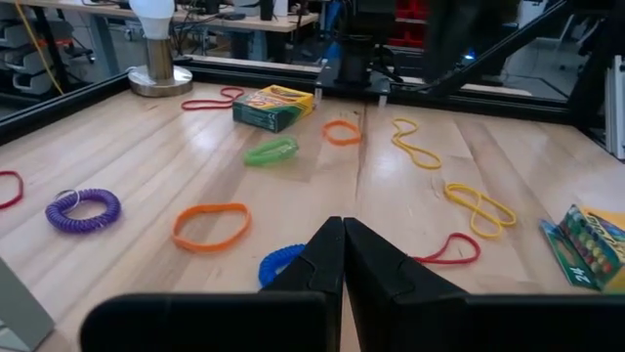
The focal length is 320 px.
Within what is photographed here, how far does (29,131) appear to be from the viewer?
37.2cm

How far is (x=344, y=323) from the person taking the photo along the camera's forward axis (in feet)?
0.63

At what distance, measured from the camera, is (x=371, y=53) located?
0.51 metres

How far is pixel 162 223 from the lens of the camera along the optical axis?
0.26 m

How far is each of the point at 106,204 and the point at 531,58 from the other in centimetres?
435.0

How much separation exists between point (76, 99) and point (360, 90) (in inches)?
16.38

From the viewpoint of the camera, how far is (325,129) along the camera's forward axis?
0.42m

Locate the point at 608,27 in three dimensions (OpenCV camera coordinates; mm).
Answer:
(406, -209, 434)

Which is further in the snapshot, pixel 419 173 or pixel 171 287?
pixel 419 173

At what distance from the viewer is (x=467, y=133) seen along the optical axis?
0.45 metres

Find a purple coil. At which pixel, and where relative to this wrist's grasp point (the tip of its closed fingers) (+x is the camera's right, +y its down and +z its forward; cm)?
[84,209], offset (-20.3, 0.6, 15.2)

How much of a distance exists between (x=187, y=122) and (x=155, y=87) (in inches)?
4.72

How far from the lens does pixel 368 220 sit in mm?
275

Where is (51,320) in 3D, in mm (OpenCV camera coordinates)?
(-148, 79, 175)

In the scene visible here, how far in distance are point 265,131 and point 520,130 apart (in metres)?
0.38

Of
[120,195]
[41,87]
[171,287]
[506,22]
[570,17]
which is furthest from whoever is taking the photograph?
[41,87]

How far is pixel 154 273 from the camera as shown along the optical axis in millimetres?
215

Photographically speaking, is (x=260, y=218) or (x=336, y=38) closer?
(x=260, y=218)

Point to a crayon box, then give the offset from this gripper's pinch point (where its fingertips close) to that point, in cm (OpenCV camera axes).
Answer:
(271, 108), offset (-6.6, -11.2, 30.2)
